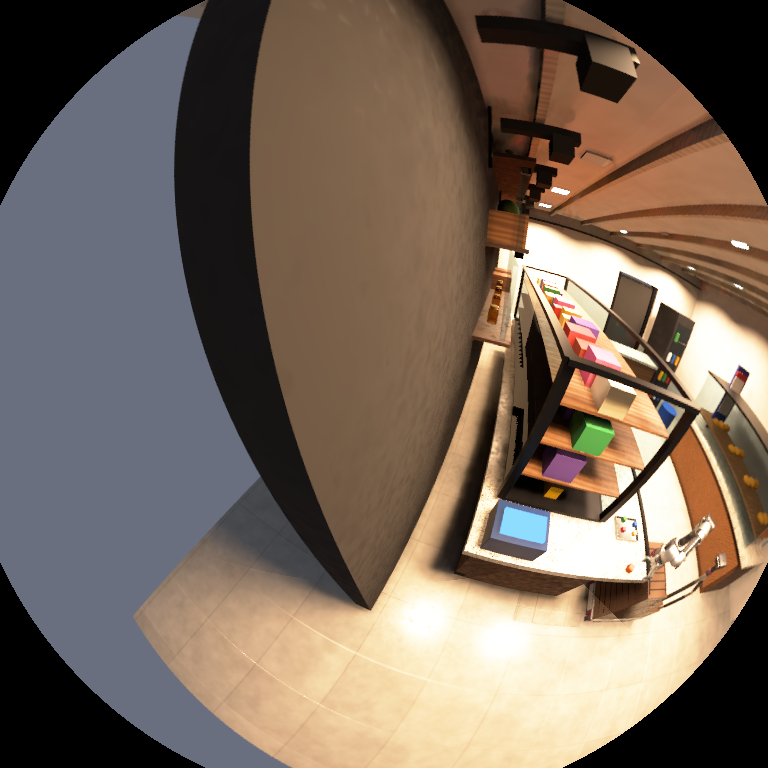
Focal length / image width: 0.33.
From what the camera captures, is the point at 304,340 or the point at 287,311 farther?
the point at 304,340

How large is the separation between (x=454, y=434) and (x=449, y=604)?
6.842 feet

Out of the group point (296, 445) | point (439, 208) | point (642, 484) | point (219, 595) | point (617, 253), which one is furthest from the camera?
point (617, 253)

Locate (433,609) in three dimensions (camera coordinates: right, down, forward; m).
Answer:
(0.406, 1.848, 1.487)

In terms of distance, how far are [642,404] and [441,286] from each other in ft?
4.82

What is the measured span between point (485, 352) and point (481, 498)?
4.20 meters

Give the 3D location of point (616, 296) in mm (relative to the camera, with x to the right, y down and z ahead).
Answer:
(5222, -1965, 3796)

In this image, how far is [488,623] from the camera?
1313mm

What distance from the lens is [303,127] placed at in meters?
0.12

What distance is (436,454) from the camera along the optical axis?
1660 millimetres

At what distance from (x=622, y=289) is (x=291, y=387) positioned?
6.74 metres

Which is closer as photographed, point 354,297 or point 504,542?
point 354,297

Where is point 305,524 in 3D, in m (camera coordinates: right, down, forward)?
(-0.153, 0.274, 0.430)

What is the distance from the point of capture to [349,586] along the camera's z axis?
805 mm

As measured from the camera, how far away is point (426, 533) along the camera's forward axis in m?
2.11

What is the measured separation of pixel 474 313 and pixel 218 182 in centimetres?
169.5

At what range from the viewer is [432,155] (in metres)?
0.33

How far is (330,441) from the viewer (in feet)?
1.00

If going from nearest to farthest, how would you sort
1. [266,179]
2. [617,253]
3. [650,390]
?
[266,179]
[650,390]
[617,253]

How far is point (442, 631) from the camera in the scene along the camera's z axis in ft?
4.30

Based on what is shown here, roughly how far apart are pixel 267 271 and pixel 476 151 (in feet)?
3.57

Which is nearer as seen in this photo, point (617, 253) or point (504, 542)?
point (504, 542)

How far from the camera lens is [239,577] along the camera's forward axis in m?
1.58
